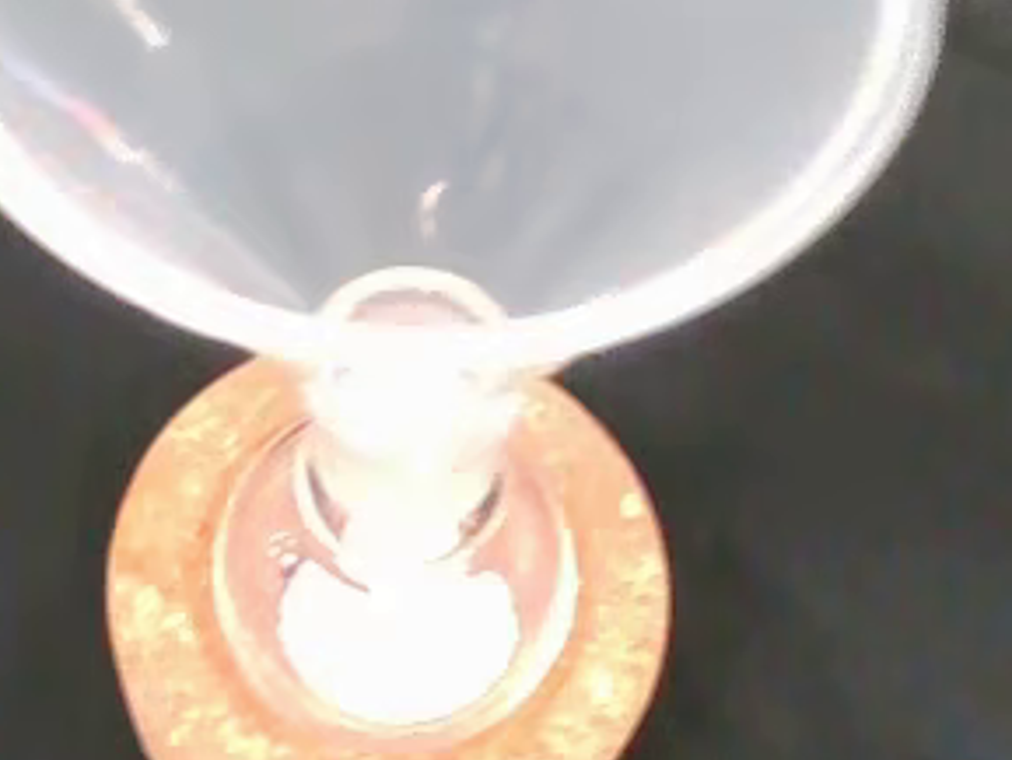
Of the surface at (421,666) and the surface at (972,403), the surface at (421,666) is higher.
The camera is 314 millimetres above the table.
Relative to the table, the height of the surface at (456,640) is 28 millimetres.
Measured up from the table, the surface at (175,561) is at 26 millimetres.
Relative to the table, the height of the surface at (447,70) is 107 millimetres.
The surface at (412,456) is 87 millimetres above the table.
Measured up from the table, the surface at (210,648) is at 26 millimetres.
